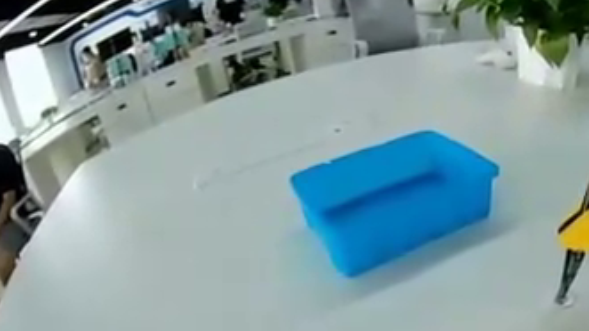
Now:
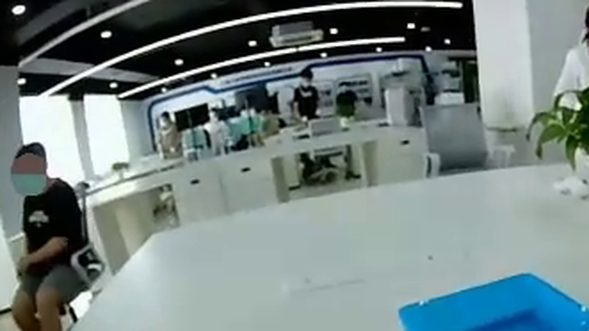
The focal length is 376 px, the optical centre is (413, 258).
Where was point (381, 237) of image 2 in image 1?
[294, 119]
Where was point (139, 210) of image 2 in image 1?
[71, 149]
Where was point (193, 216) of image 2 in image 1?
[120, 138]
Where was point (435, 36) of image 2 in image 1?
out of view
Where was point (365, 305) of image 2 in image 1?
[271, 182]
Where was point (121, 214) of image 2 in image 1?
[54, 156]
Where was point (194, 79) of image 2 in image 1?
[115, 6]
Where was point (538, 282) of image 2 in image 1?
[439, 138]
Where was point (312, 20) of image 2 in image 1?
out of view
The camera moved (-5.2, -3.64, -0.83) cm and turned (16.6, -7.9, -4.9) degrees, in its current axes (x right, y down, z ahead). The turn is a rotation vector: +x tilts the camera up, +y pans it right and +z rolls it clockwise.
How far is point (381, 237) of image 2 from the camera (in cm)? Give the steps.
Match in image 1: (294, 119)
Lens distortion: too large to triangulate
Depth ~ 72.7 cm
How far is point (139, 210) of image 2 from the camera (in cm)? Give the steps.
Match in image 1: (71, 149)
Lens distortion: too large to triangulate
Depth ~ 266.3 cm
